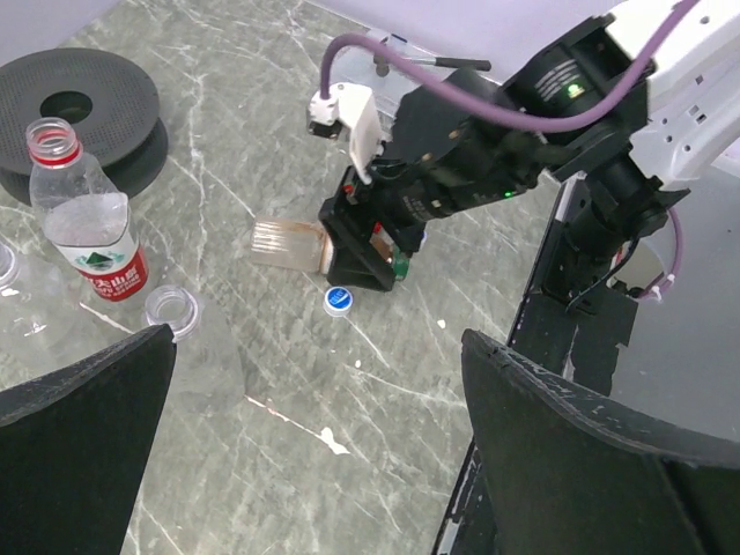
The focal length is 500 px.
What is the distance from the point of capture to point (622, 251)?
0.64 metres

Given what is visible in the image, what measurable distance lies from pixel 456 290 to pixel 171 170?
1.214 ft

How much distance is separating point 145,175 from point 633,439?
59.8cm

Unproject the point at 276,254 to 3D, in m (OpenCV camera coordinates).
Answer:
(-0.106, -0.025, 0.558)

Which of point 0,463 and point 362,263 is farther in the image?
point 362,263

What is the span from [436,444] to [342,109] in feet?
1.06

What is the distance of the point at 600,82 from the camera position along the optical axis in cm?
33.1

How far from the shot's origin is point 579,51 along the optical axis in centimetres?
33.6

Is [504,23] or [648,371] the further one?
[504,23]

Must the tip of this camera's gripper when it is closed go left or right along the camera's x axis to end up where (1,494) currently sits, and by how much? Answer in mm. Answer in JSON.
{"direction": "left", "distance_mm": 38}

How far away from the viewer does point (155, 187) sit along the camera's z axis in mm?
576

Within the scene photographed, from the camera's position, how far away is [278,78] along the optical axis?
2.315 ft

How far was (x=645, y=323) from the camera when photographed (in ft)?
1.98

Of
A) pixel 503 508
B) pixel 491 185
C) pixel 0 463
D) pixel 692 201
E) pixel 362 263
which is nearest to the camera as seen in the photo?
pixel 0 463

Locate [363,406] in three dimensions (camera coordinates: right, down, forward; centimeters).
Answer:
(-0.7, 12.8, 49.5)

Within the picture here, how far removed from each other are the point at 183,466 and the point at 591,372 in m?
0.43

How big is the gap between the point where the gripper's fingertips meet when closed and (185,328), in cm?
18.6

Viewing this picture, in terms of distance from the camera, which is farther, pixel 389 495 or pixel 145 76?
pixel 145 76

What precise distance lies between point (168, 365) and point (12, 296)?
0.24 metres

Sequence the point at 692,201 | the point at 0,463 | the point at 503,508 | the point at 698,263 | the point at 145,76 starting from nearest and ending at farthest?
the point at 0,463 → the point at 503,508 → the point at 145,76 → the point at 698,263 → the point at 692,201

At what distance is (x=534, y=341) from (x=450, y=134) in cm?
32.6

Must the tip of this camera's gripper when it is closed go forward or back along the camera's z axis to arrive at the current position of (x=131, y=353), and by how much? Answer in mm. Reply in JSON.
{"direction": "back", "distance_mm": 34}

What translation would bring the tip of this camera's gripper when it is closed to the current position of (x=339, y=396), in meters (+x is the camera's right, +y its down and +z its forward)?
(-0.015, 0.099, 0.347)

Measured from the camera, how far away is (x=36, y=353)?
1.173 ft

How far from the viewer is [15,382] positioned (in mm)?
442

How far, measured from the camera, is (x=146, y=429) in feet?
0.41

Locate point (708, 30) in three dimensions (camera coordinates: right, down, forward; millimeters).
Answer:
(205, -150, 316)
